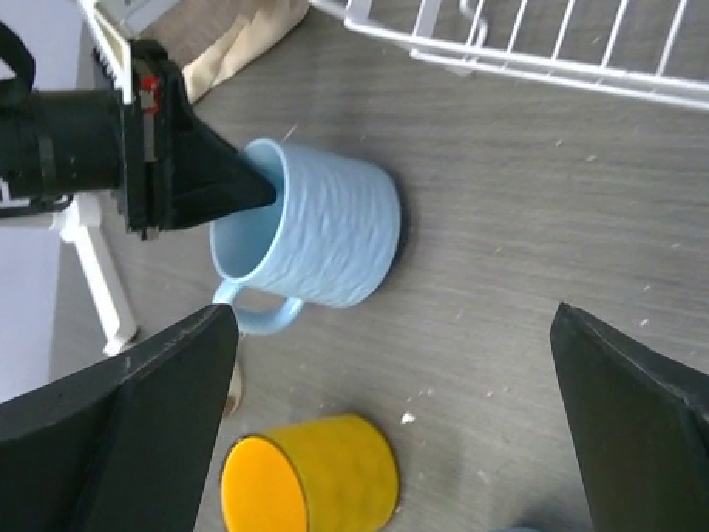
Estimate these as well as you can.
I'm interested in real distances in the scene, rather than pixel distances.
How far does pixel (606, 158) sit from pixel (652, 37)?
=> 64 mm
Next: depth of pixel (457, 422) minus depth of pixel (606, 158).
=> 66 mm
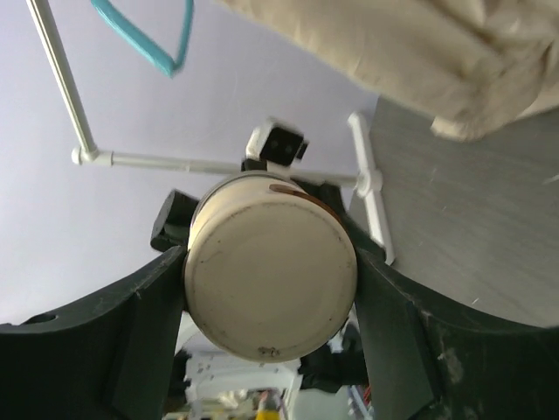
How far does pixel (428, 366) sit from pixel (63, 31)?
=> 759 mm
Next: depth of pixel (63, 31) minus depth of pixel (544, 256).
=> 249 mm
